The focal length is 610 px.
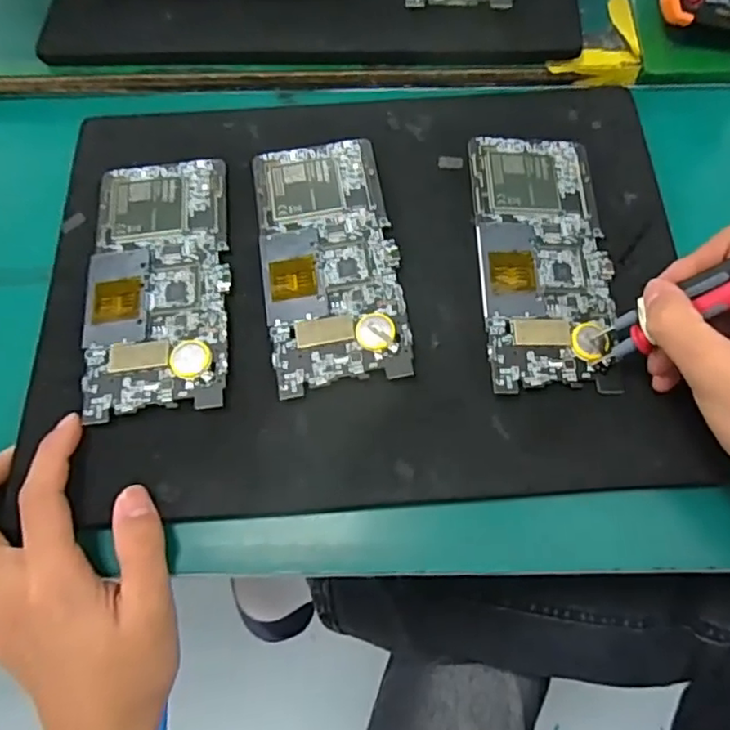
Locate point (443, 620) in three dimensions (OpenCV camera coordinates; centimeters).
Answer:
(5.7, 17.9, 43.7)

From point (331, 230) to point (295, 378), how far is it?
89 millimetres

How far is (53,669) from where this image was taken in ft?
0.93

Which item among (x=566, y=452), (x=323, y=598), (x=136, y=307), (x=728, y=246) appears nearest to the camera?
(x=728, y=246)

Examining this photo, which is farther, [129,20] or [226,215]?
[129,20]

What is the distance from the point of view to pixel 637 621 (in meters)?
0.36

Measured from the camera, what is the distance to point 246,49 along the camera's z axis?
0.40 meters

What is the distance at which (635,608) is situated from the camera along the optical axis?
1.191ft

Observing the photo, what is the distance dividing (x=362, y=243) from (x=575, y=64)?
18.8cm

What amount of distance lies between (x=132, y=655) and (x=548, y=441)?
21.2cm

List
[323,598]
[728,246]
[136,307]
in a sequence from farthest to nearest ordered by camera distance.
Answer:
1. [323,598]
2. [136,307]
3. [728,246]

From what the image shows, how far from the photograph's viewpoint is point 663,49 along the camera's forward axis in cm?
36.3

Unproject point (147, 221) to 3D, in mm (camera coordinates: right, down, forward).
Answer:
(-122, -83, 352)

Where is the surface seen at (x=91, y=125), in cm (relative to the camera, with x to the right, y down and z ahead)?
(-17.2, -15.3, 39.2)

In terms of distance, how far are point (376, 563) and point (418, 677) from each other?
0.22m

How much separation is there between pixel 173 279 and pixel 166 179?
0.235 feet

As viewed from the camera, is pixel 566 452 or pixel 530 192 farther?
pixel 530 192

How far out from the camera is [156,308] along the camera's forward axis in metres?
0.33

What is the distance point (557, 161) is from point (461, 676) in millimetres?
361

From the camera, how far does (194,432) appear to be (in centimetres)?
30.9

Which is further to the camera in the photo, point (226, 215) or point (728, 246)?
point (226, 215)

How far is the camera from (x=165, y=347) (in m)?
0.32

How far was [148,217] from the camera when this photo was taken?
0.35m
